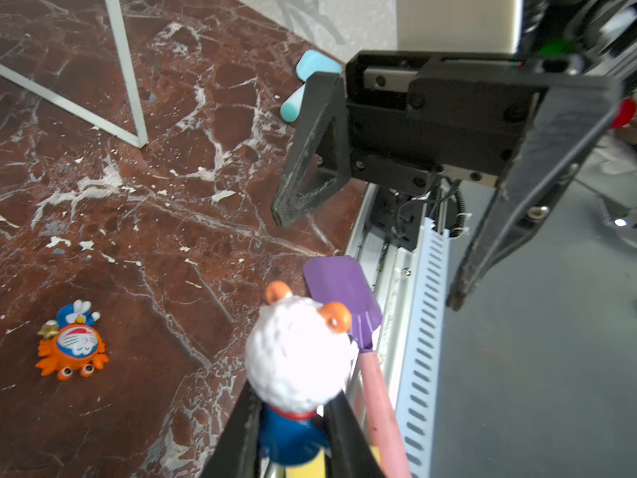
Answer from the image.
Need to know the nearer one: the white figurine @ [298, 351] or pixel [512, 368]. the white figurine @ [298, 351]
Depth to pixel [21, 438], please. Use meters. around 0.157 m
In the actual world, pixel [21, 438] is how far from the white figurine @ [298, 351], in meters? around 0.229 m
